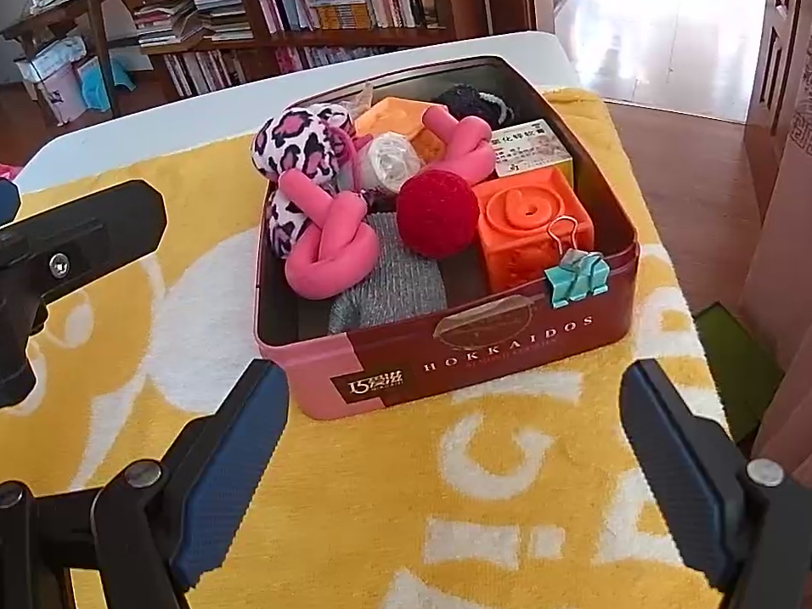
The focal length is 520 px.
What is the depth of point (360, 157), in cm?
28.8
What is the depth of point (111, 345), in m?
0.296
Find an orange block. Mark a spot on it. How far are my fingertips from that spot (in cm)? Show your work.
Where the fingertips would meet: pixel (456, 371), depth: about 12.9 cm
Orange block: pixel (531, 209), depth: about 25.2 cm
Forward = object depth - fingertip depth = 25.2 - 12.9 = 12.3 cm
Right of the fingertips: about 3.7 cm
Down from the fingertips: about -4.5 cm
Straight-line distance = sqrt(forward^2 + right^2 + down^2) = sqrt(12.3^2 + 3.7^2 + (-4.5)^2) = 13.6 cm
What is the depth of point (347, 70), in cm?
58.1
